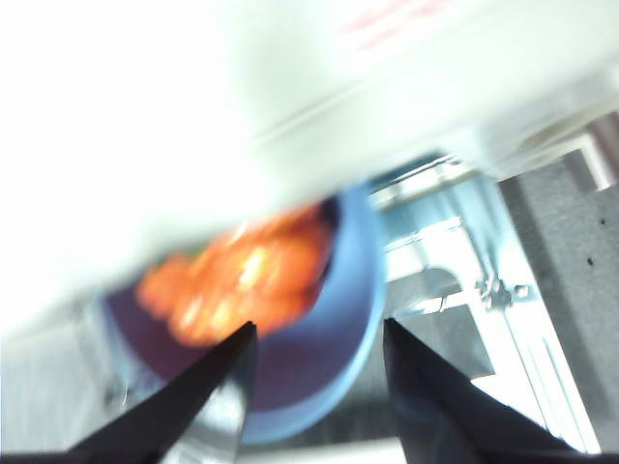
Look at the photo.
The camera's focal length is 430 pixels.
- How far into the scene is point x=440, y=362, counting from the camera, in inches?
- 4 inches
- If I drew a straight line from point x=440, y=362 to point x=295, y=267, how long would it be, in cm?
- 9 centimeters
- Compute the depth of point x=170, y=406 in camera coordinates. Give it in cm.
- 8 centimeters
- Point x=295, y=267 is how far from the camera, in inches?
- 7 inches
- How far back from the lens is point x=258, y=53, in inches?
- 3 inches
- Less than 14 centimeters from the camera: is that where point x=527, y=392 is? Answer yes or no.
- no
